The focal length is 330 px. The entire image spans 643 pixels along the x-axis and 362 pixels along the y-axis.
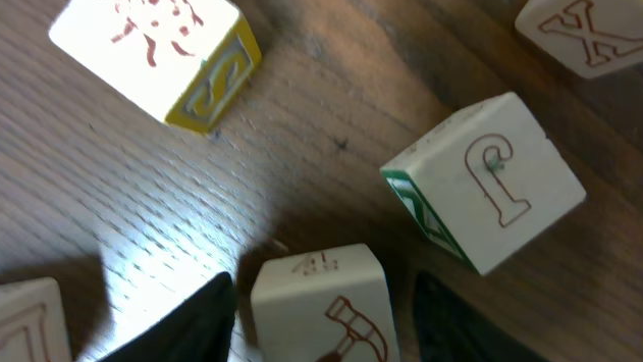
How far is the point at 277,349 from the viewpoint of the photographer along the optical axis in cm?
7.4

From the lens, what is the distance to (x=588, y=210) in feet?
0.341

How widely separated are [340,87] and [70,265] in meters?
0.099

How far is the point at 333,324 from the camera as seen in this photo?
0.074 metres

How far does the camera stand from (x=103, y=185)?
0.099 m

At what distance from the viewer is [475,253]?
0.071 m

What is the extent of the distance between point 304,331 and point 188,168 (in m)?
0.059

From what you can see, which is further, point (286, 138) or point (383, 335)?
point (286, 138)

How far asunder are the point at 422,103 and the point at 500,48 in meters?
0.030

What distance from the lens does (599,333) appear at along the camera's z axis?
0.105m

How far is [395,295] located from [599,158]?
77 millimetres

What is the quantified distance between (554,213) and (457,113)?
3.7 cm

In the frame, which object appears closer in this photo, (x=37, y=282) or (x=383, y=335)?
(x=383, y=335)

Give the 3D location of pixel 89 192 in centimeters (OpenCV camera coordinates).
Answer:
(-7.1, 0.3, 9.9)

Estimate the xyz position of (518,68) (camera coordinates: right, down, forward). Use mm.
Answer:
(61, -35, 102)

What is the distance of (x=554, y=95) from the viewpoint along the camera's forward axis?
0.102 m

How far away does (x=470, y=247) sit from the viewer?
7.1 centimetres

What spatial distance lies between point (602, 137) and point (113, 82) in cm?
13.7

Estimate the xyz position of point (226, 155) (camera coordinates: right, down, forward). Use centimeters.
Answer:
(-2.9, -0.8, 10.0)

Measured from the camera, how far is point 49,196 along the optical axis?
0.099 meters
